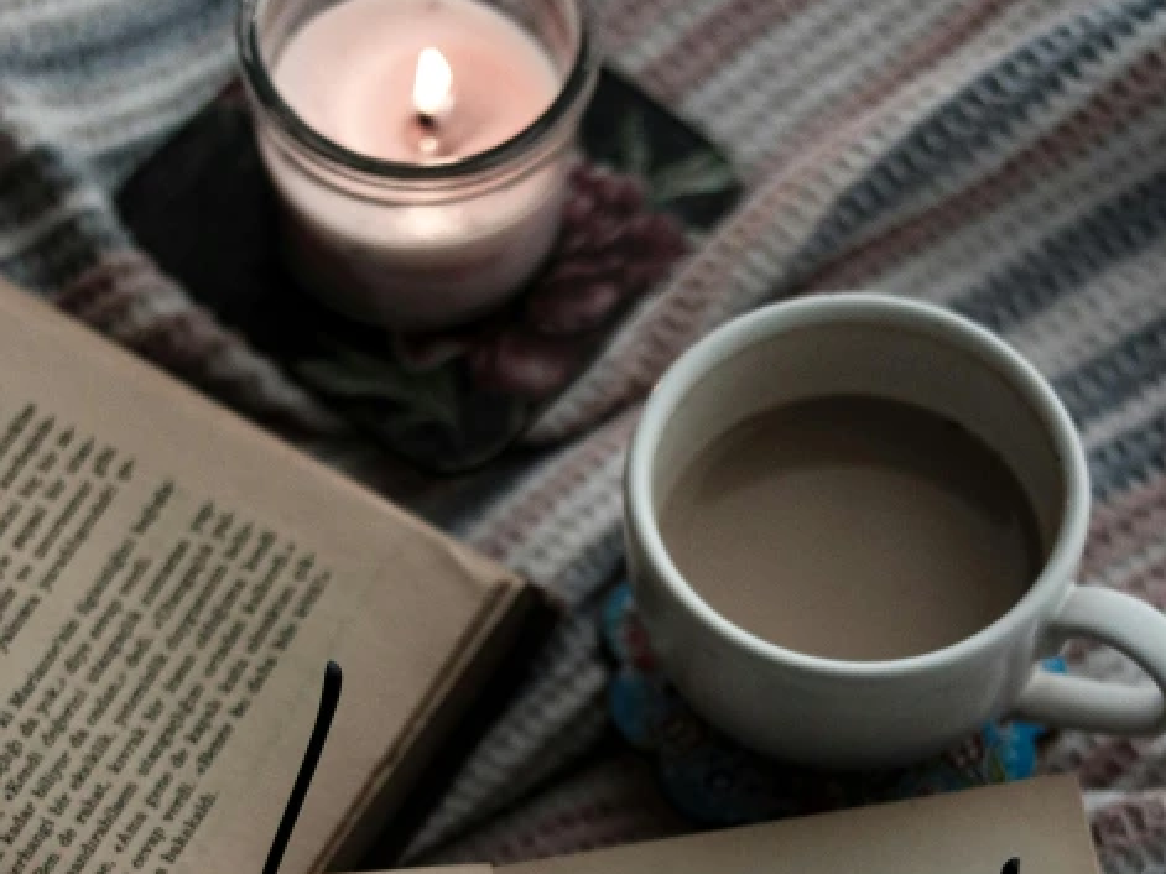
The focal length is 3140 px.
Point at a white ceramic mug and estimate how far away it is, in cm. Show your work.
Pixel: (917, 682)
Endpoints: (669, 370), (1164, 731)
Span in pixels = sqrt((1164 - 669)^2 + (731 - 370)^2) = 613 px
Physical span ≈ 10.9 cm
Distance = focal length * physical span / span in pixels = 3140 * 10.9 / 613 = 55.8 cm
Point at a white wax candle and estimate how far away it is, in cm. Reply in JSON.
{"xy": [387, 125], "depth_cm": 62.0}
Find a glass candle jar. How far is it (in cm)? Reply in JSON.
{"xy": [417, 95], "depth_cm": 62.0}
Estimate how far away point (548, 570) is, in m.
0.620
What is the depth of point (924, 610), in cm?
57.2
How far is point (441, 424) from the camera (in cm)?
62.6
